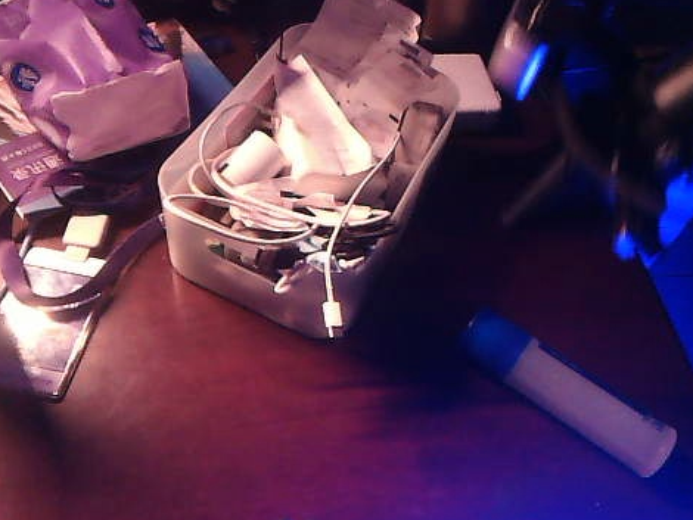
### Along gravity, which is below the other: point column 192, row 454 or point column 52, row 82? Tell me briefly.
Point column 192, row 454 is lower.

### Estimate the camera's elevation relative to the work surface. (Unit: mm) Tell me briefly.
It's 424 millimetres up.

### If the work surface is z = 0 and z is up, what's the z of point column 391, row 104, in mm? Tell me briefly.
Its height is 57 millimetres.

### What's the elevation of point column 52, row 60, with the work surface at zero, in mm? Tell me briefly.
It's 79 millimetres up.

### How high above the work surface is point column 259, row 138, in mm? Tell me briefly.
It's 71 millimetres up.

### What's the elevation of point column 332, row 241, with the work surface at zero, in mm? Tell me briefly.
It's 90 millimetres up.

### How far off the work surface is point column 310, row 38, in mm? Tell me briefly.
Its height is 89 millimetres.

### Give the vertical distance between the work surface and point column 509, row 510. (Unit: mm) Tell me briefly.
Its height is 0 millimetres.

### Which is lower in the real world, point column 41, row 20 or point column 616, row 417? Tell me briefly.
It's point column 616, row 417.

